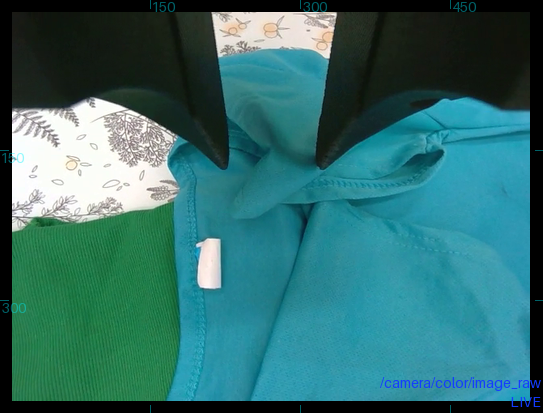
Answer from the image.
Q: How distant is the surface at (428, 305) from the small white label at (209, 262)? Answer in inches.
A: about 4.9 inches
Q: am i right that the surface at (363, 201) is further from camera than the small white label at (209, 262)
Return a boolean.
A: true
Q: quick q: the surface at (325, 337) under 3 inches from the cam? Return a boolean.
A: false
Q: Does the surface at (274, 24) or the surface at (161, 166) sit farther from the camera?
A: the surface at (274, 24)
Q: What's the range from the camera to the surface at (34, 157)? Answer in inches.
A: about 8.6 inches
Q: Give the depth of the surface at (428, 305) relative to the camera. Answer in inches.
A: about 6.9 inches
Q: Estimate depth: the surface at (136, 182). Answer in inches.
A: about 8.4 inches
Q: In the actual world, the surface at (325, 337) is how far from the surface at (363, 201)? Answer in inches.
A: about 3.4 inches
